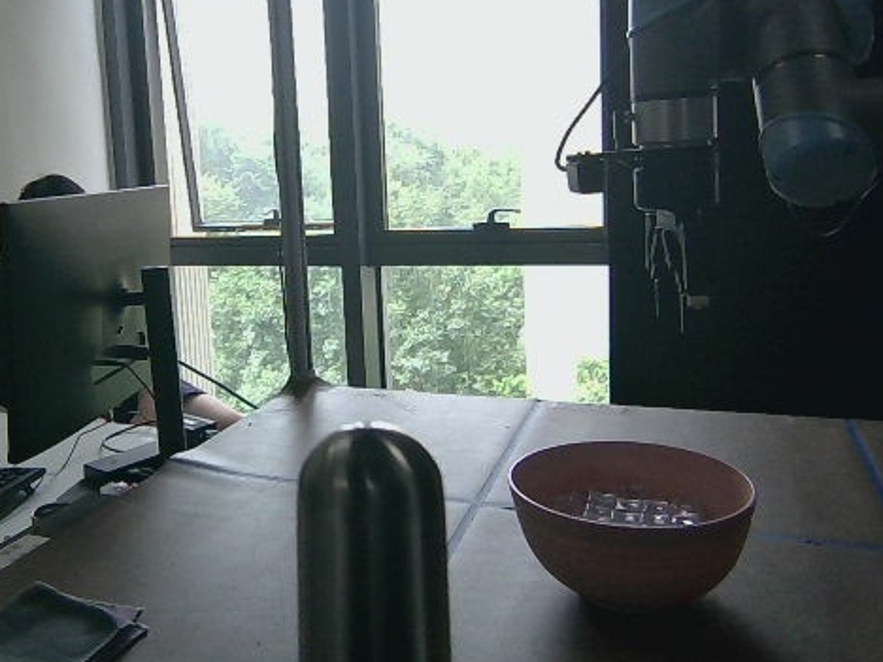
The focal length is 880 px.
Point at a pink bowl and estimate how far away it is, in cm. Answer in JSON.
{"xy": [634, 495], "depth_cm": 82.4}
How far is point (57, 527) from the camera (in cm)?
105.2
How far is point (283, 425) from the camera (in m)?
1.284
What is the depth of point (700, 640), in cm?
67.2
